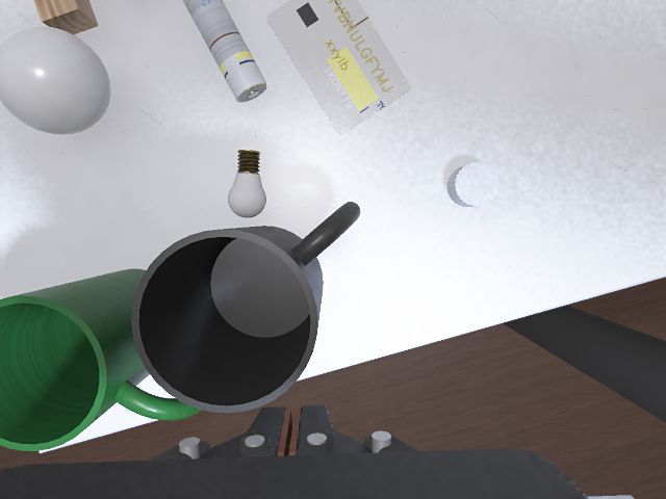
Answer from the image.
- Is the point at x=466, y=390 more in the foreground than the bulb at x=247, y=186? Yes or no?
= no
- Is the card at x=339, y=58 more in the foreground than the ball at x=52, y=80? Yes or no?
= no
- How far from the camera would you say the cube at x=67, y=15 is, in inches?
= 10.0
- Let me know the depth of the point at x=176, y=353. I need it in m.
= 0.200
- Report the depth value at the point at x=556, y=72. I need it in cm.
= 27.5
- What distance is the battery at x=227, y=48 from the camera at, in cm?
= 25.4
